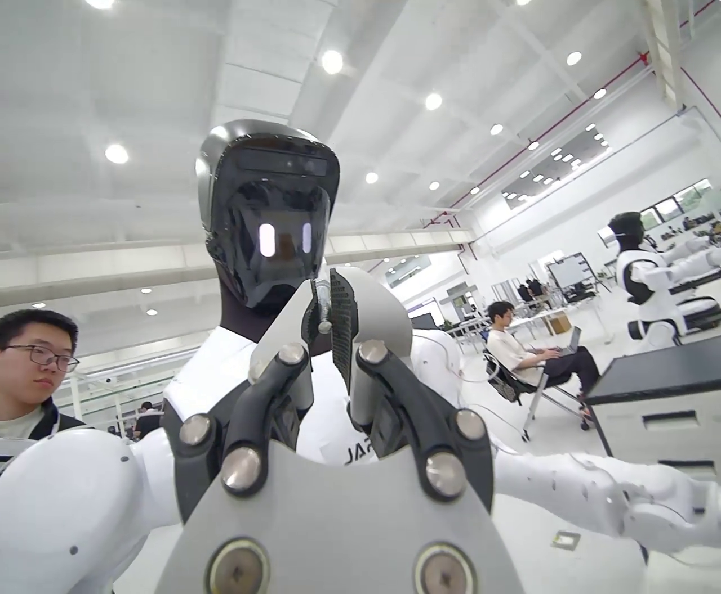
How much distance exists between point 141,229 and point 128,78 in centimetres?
245.2

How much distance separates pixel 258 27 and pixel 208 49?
0.574 m

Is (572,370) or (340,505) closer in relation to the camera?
(340,505)

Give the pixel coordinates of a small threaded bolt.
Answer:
(323, 307)

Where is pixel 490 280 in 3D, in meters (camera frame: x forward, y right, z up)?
(7.010, 3.793, 0.175)

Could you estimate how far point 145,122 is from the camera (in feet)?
10.237

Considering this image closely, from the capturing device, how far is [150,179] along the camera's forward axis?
3.766 metres

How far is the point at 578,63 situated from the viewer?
434.0 cm

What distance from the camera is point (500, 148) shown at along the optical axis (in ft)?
19.241

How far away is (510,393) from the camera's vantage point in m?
2.581

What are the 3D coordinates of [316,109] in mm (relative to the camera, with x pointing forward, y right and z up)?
(3776, -416, 2513)

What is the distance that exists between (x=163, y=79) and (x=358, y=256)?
4.366 metres

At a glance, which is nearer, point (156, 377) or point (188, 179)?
point (188, 179)

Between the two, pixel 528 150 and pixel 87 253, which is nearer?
pixel 87 253

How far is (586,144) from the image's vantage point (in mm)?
5572

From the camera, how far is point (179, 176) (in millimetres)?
3872

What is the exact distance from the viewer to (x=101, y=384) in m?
5.349

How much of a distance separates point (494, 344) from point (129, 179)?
5.031 meters
